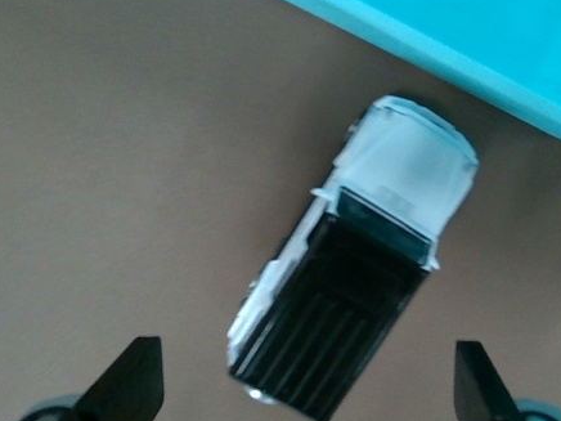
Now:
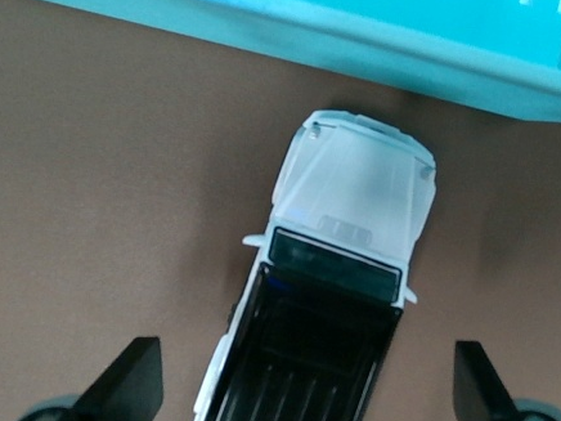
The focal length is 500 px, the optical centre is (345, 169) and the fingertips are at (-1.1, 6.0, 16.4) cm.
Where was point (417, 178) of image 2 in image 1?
[460, 170]
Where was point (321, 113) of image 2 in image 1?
[393, 99]
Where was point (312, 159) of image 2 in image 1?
[380, 137]
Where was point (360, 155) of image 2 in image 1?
[420, 142]
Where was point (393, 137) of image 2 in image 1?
[448, 132]
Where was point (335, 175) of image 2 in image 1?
[396, 155]
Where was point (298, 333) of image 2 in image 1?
[346, 271]
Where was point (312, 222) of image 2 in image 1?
[370, 188]
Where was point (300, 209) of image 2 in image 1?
[363, 176]
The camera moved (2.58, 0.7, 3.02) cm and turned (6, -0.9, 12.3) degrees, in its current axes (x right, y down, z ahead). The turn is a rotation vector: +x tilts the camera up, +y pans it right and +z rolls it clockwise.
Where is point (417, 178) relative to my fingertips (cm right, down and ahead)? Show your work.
Same point in image 1: (460, 170)
Lens distortion: small
Without the rotation = (460, 170) rotated by (-6, 0.9, -12.3) degrees = (472, 197)
Parallax in x = 472 − 417 = 55 px
Pixels from centre = 472 − 345 = 127 px
Depth = (focal length × move right − pixels from centre × move ahead) ÷ parallax = (500 × 2.58 − 127 × 3.02) ÷ 55 = (1290 − 383.54) ÷ 55 = 906.46 ÷ 55 = 16.5 cm
Right of the camera = (x − centre x) × depth ÷ focal length = (417 − 345) × 16.5 ÷ 500 = 2.4 cm
Down from the camera = (y − centre y) × depth ÷ focal length = (178 − 169) × 16.5 ÷ 500 = 0.3 cm
From the fingertips = (right, down, depth) − fingertips = (2.4, 0.3, 16.5) − (-1.1, 6.0, 16.4) = (3.5, -5.7, 0.1) cm
Is that point where the fingertips would close? no
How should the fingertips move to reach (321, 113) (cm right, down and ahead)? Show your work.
Same point in image 1: (393, 99)
Lens distortion: small
Without the rotation = (393, 99) rotated by (-6, 0.9, -12.3) degrees = (390, 142)
Parallax in x = 390 − 321 = 69 px
Pixels from centre = 390 − 345 = 45 px
Depth = (focal length × move right − pixels from centre × move ahead) ÷ parallax = (500 × 2.58 − 45 × 3.02) ÷ 69 = (1290 − 135.9) ÷ 69 = 1154.1 ÷ 69 = 16.7 cm
Right of the camera = (x − centre x) × depth ÷ focal length = (321 − 345) × 16.7 ÷ 500 = -0.8 cm
Down from the camera = (y − centre y) × depth ÷ focal length = (113 − 169) × 16.7 ÷ 500 = -1.9 cm
From the fingertips = (right, down, depth) − fingertips = (-0.8, -1.9, 16.7) − (-1.1, 6.0, 16.4) = (0.3, -7.9, 0.3) cm
Is that point where the fingertips would close? no
